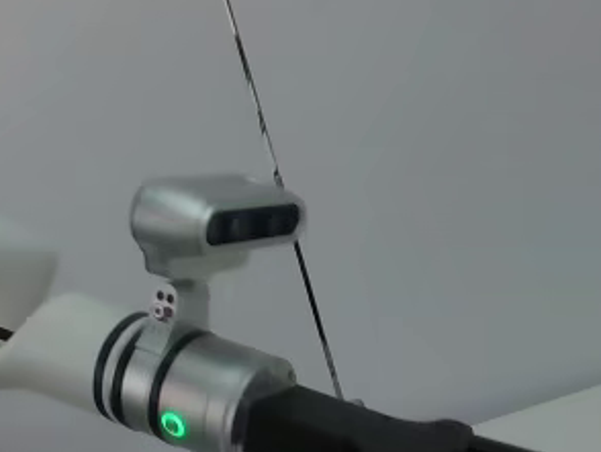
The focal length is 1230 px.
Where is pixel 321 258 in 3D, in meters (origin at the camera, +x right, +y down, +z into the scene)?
(0.015, 0.023, 0.885)

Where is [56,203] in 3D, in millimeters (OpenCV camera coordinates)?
(-167, -15, 857)

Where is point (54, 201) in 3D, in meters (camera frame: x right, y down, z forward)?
(-0.168, -0.016, 0.857)

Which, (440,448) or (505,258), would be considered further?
(505,258)

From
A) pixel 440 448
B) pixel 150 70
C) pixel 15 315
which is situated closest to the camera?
pixel 440 448

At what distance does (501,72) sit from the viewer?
0.876 metres

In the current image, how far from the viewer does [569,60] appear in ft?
2.882

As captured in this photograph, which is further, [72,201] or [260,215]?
[72,201]

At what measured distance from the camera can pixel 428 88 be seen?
2.867 feet

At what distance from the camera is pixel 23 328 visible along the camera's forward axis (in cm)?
60.7

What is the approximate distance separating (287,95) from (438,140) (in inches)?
4.40

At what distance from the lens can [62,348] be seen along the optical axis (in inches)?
23.45

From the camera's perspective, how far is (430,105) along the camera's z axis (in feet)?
2.873

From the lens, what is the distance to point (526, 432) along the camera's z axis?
0.838 m

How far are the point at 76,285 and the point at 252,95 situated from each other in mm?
179

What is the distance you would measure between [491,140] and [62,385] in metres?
0.404

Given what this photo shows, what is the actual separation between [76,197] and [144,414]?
31.1 cm

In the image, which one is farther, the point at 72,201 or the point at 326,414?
the point at 72,201

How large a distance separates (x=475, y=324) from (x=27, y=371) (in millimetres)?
392

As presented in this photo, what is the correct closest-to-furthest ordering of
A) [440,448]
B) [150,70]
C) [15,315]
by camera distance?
[440,448], [15,315], [150,70]

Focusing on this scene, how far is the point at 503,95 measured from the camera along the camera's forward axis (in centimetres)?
87.8

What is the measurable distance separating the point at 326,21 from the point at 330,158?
0.309 ft

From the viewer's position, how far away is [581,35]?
877mm
